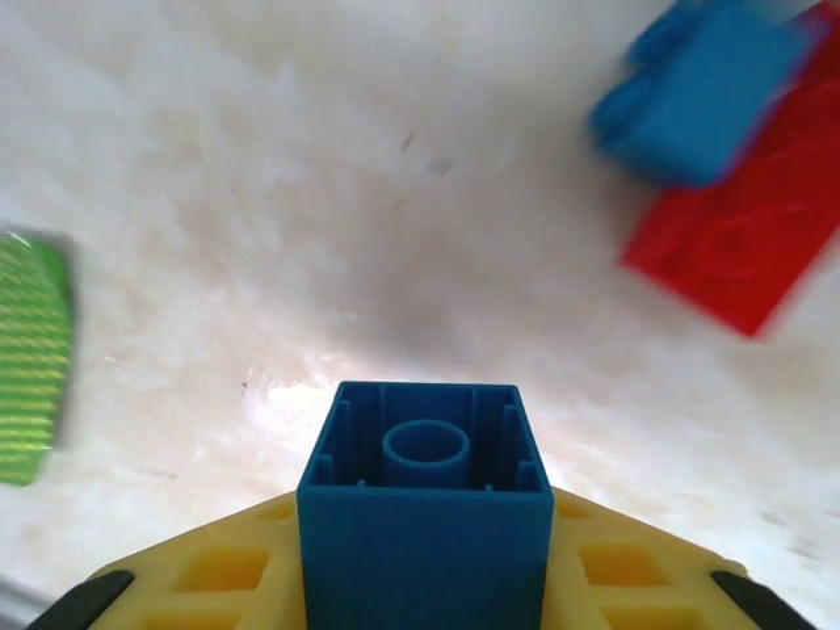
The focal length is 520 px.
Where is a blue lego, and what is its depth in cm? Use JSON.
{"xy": [427, 499], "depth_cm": 6.3}
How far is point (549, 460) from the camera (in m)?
0.147
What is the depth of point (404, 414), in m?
0.092
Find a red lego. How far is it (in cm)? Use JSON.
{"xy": [730, 246], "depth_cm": 10.9}
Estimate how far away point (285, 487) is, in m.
0.153
